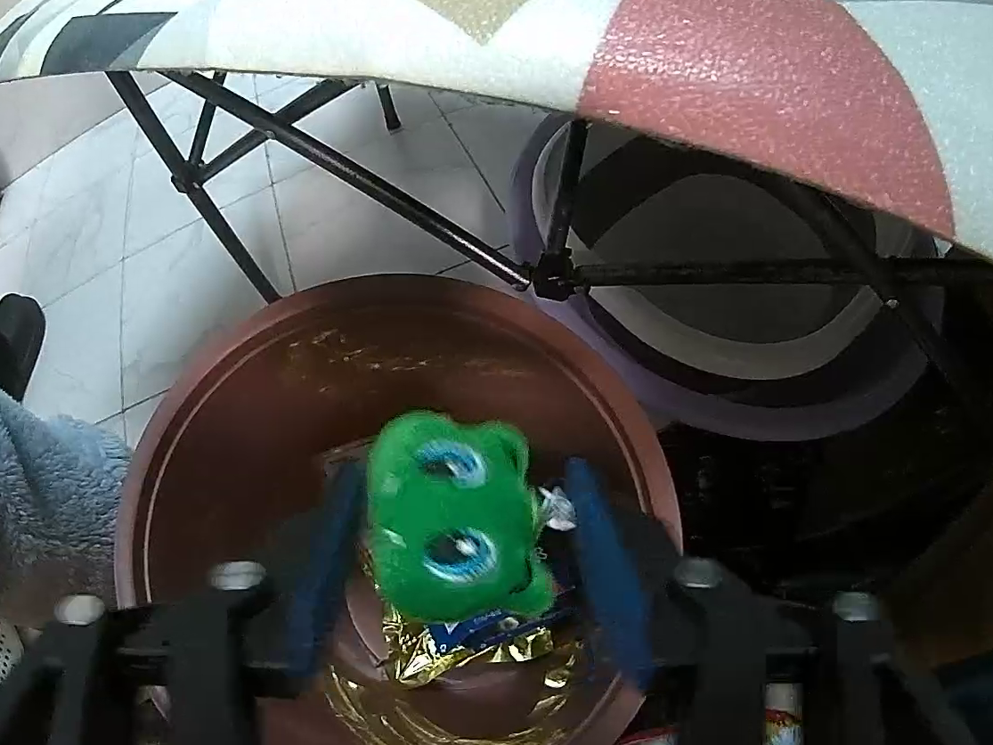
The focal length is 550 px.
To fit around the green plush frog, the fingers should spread 3.4 centimetres.
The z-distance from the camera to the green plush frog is 10.1 centimetres.
